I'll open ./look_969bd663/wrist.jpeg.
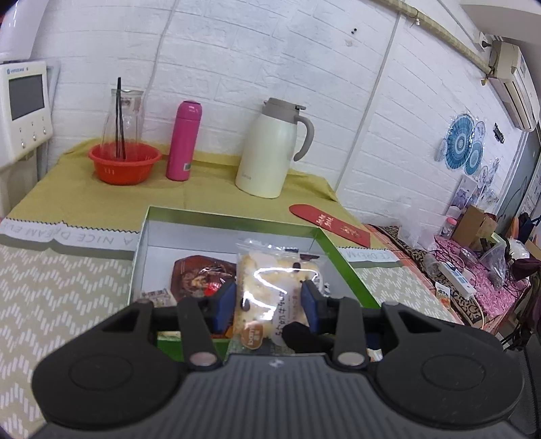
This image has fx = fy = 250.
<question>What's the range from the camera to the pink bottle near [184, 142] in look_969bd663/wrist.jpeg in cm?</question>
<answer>About 55.6 cm</answer>
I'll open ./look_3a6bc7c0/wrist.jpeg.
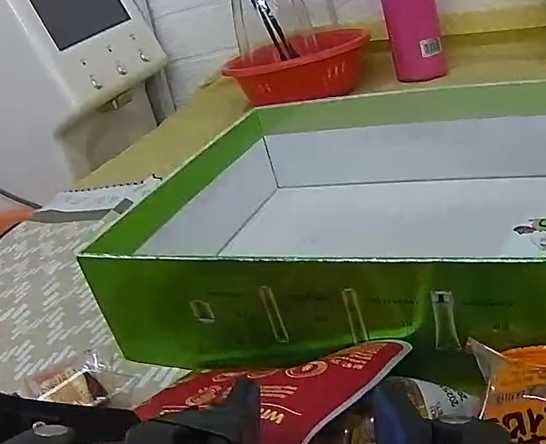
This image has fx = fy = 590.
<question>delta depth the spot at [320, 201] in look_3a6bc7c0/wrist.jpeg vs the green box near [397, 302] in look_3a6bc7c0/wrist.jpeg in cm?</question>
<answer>About 22.0 cm</answer>
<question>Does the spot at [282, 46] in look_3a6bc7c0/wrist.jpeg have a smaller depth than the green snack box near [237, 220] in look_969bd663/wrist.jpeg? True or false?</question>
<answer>False</answer>
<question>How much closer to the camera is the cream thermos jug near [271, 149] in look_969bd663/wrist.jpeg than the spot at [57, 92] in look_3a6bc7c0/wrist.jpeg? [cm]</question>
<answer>12.5 cm</answer>
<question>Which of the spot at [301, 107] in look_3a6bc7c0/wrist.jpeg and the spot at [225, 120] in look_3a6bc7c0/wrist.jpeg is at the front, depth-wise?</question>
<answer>The spot at [301, 107] in look_3a6bc7c0/wrist.jpeg</answer>
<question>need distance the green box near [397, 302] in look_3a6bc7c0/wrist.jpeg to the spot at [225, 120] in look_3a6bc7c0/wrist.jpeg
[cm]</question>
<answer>About 53.7 cm</answer>
